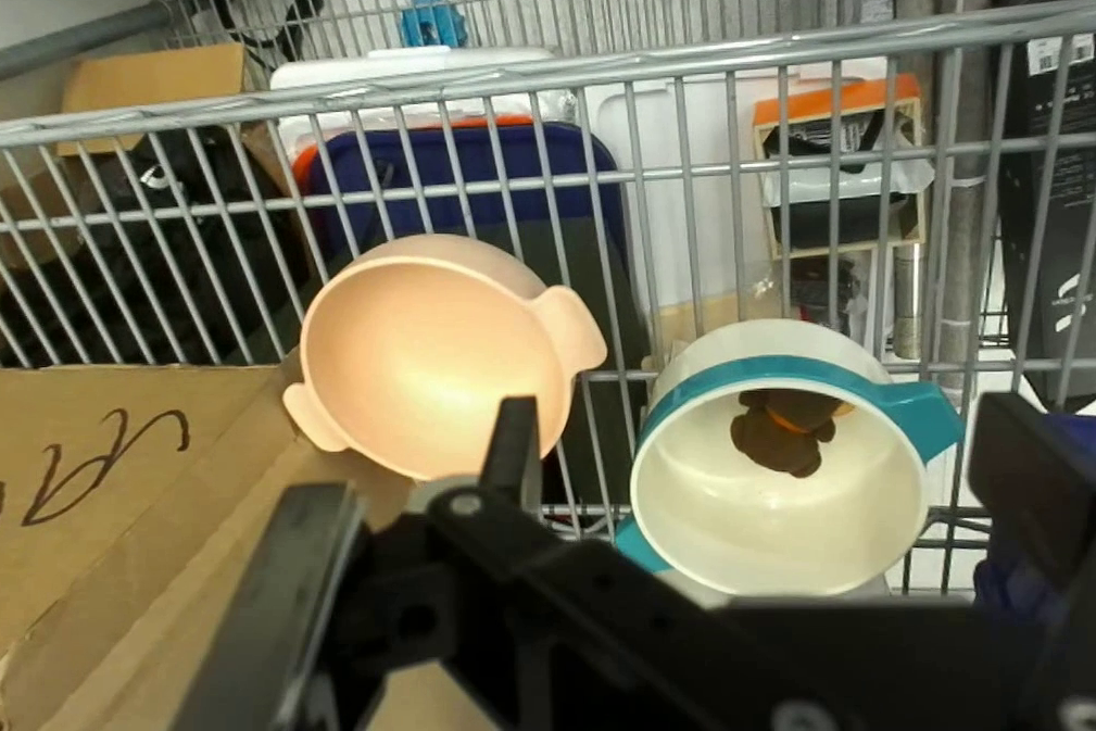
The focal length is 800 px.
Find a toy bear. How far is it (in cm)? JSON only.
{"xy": [779, 433], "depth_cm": 35.4}
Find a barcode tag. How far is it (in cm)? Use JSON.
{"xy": [1040, 59], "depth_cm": 69.6}
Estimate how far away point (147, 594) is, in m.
0.289
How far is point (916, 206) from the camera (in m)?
0.670
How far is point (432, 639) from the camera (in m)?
0.109
